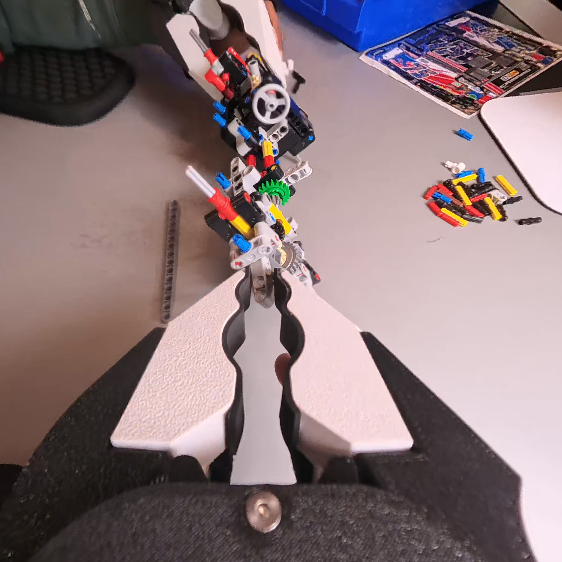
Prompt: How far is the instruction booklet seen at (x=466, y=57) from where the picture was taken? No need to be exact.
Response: I'd say 0.40 metres.

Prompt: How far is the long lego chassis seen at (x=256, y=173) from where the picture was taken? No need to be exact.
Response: I'd say 0.18 metres.

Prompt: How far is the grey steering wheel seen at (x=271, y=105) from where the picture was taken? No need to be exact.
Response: I'd say 0.21 metres.

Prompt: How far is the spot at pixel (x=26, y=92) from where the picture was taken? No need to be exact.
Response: I'd say 0.34 metres.

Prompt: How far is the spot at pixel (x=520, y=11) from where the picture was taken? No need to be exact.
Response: I'd say 0.46 metres.

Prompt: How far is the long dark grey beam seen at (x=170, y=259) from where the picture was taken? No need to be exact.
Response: I'd say 0.24 metres.

